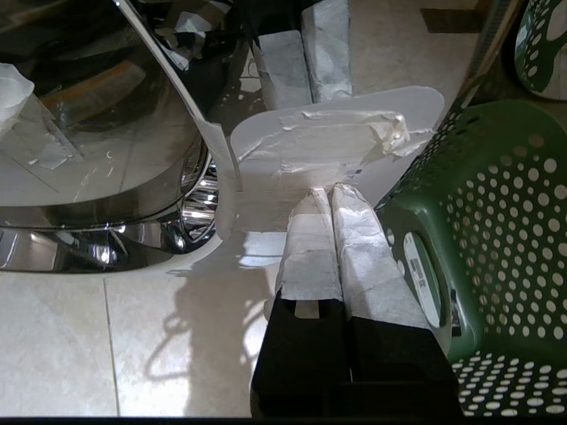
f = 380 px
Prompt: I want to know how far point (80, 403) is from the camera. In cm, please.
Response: Depth: 61.2 cm.

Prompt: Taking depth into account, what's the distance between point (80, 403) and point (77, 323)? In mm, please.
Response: Close to 122 mm.

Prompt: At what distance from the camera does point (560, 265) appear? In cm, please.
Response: 51.5 cm or so.

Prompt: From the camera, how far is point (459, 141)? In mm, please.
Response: Its depth is about 566 mm.

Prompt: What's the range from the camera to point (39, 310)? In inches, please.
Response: Estimated at 25.5 in.

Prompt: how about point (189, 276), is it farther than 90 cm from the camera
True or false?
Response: false

